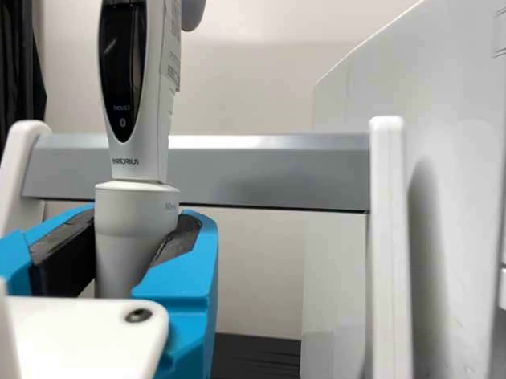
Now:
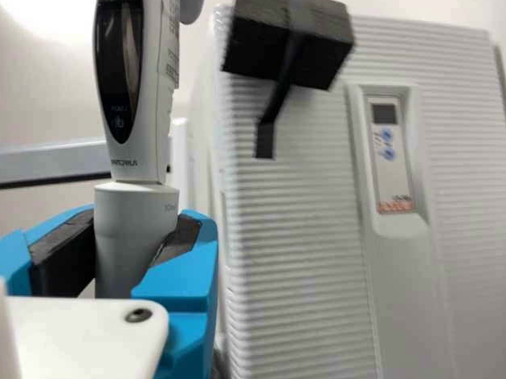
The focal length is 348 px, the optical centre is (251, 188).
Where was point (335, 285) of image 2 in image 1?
out of view
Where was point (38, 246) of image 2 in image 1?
on the gripper
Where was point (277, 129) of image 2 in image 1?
out of view
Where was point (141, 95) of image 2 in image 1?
moved
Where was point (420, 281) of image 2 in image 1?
out of view
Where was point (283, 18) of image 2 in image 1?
out of view
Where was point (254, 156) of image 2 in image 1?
out of view
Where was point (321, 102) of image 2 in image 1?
out of view
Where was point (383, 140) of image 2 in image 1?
out of view
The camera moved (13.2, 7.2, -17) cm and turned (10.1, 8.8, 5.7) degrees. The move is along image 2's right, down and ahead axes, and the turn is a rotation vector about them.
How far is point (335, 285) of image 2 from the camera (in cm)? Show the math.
Same point in image 1: out of view, so can't triangulate
Depth by eye ≈ 32.7 cm
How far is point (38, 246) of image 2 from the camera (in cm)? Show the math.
Same point in image 1: it moves with the camera, so can't triangulate
Depth by eye ≈ 9.4 cm
